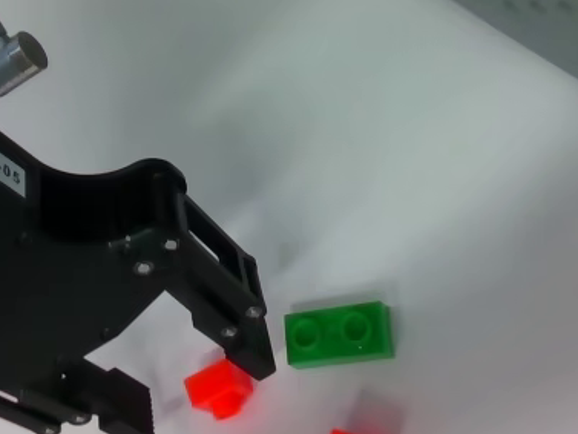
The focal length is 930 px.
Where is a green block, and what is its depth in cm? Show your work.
Pixel: (339, 333)
Endpoints: (285, 341), (390, 329)
Span in the image = sqrt((390 - 285)^2 + (341 - 329)^2) = 106 px
Actual span ≈ 3.2 cm
Distance = focal length * actual span / span in the image = 930 * 3.2 / 106 = 28.1 cm
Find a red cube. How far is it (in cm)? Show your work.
Pixel: (220, 391)
Endpoints: (195, 372), (242, 407)
Span in the image = sqrt((242 - 195)^2 + (407 - 372)^2) = 59 px
Actual span ≈ 1.8 cm
Distance = focal length * actual span / span in the image = 930 * 1.8 / 59 = 28.4 cm
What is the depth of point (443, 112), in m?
0.30
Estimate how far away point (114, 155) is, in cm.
34.5
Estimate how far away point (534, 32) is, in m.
0.27
